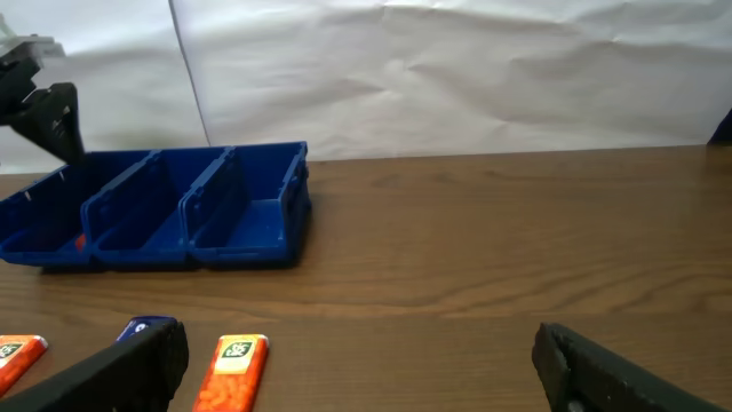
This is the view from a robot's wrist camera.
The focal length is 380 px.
If the tray at pixel (246, 223) were shoved to the right across the picture, would it head toward the edge or the middle?
the middle

Scanning sideways across the image, starting from which edge, left or right, would the tray at pixel (246, 223) turn up later?
right

